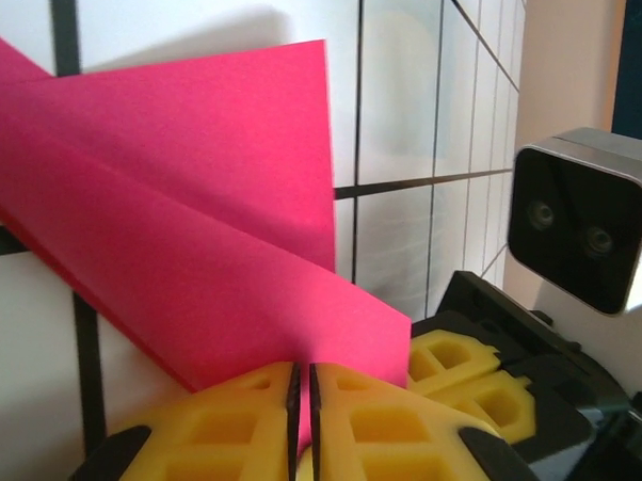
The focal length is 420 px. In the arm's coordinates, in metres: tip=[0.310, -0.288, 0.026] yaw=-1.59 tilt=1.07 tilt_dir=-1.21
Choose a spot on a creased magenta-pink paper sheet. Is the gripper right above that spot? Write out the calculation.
Creased magenta-pink paper sheet: pixel (169, 185)
Where the gripper would land: (303, 380)
Gap right in the image ≈ -0.024 m
Gap up in the image ≈ 0.044 m
Image right, in the arm's axes = (cos(yaw), sin(yaw)) = (cos(-1.59), sin(-1.59)) = (-0.019, -1.000)
Image up, in the arm's axes = (-sin(yaw), cos(yaw)) = (1.000, -0.019)
Move = gap right · image right + gap up · image up = -0.024 · (-0.019, -1.000) + 0.044 · (1.000, -0.019) = (0.044, 0.023) m
Target = tip + move = (0.310, -0.288) + (0.044, 0.023) = (0.354, -0.265) m
Length of the move = √(0.044² + 0.023²) = 0.050 m
Lined up (within 0.02 m)? 0.050 ≥ 0.02, so no
